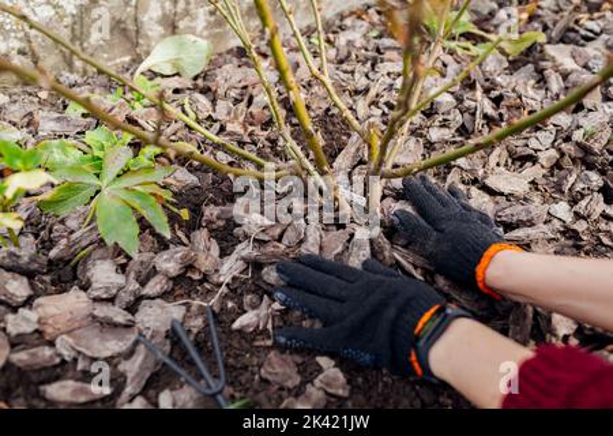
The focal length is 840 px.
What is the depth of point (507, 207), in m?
1.179
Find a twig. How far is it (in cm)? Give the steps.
Position in the image: (435, 97)
Opposite edges: (386, 168), (500, 37)
Size in the image = sqrt((500 - 386)**2 + (168 - 37)**2) = 174 px
True size ~ 19.6 cm
Distance from the camera = focal length * true size / size in the image = 840 * 19.6 / 174 = 94.6 cm
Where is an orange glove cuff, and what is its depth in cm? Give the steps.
Position in the image: (488, 262)
Opposite edges: (481, 289), (501, 244)
Size in the image = sqrt((501 - 481)**2 + (289 - 244)**2) = 49 px
True size ~ 6.1 cm
Distance from the camera = focal length * true size / size in the image = 840 * 6.1 / 49 = 104.6 cm
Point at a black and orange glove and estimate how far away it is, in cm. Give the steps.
Position in the image: (364, 314)
Opposite edges: (275, 289), (440, 334)
Size in the image = sqrt((440 - 275)**2 + (334 - 289)**2) = 171 px
True size ~ 19.7 cm
Distance from the camera = focal length * true size / size in the image = 840 * 19.7 / 171 = 96.8 cm
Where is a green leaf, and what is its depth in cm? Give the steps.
Position in the image: (179, 56)
Opposite edges: (136, 71), (211, 49)
Size in the image = sqrt((211 - 136)**2 + (71 - 49)**2) = 78 px
True size ~ 11.0 cm
Distance from the camera = focal length * true size / size in the image = 840 * 11.0 / 78 = 118.5 cm
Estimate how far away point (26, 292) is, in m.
0.991
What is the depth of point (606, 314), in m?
0.995
